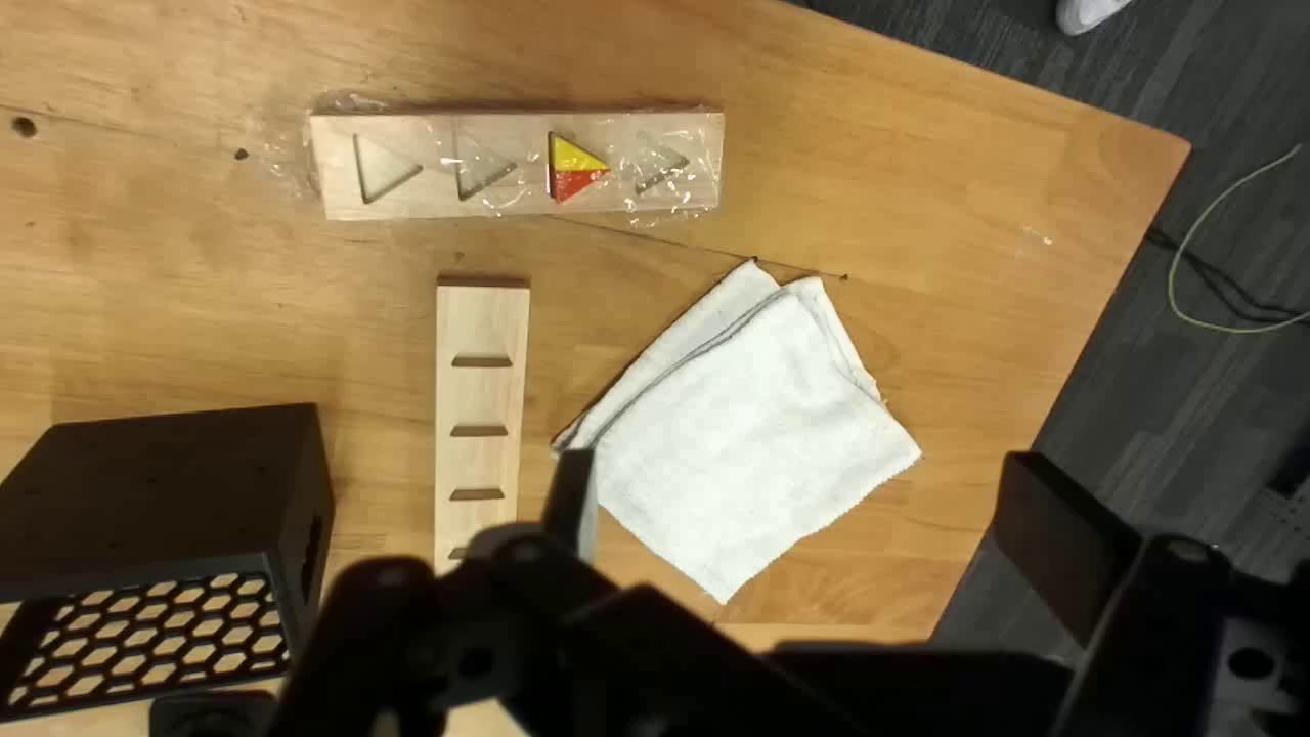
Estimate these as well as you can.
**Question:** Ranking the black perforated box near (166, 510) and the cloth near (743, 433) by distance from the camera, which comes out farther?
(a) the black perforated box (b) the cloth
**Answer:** b

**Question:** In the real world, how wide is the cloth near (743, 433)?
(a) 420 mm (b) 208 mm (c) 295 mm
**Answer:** b

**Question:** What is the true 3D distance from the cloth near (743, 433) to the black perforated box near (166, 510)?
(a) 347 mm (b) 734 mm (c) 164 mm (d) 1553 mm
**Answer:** a

